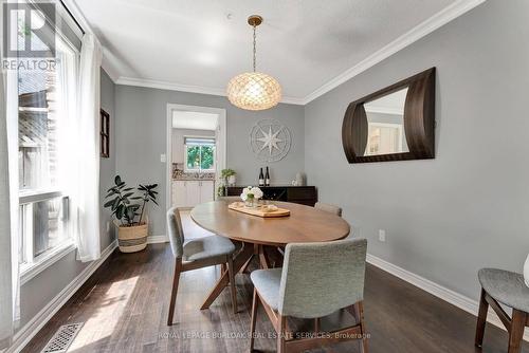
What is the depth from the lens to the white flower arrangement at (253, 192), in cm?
208.4
